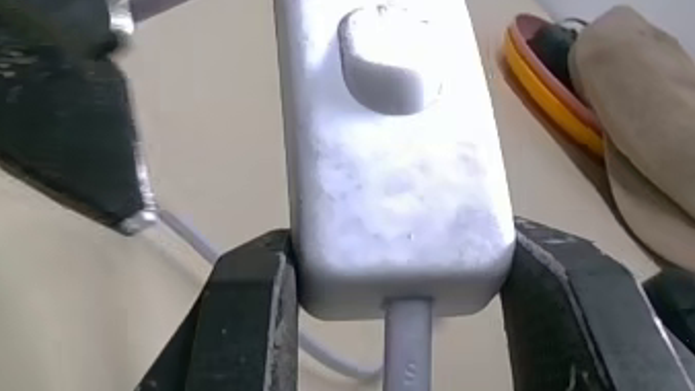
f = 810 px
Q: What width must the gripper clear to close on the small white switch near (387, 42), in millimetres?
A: 12 mm
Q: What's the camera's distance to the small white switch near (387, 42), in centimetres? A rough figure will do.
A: 10 cm
